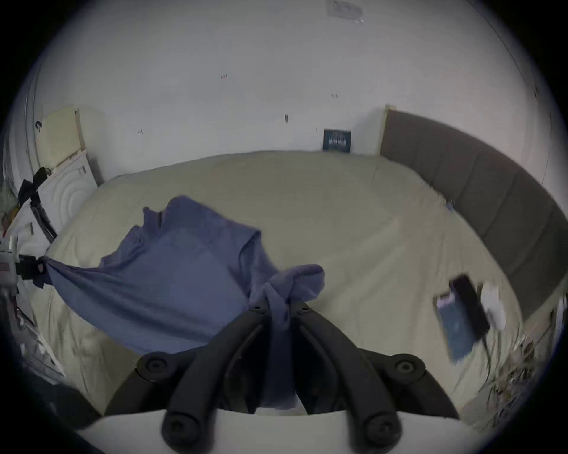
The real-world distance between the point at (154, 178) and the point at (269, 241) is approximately 31 inches.
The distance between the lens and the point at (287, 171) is 24 inches.
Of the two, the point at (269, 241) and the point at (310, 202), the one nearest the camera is the point at (269, 241).
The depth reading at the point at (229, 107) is 29 inches.
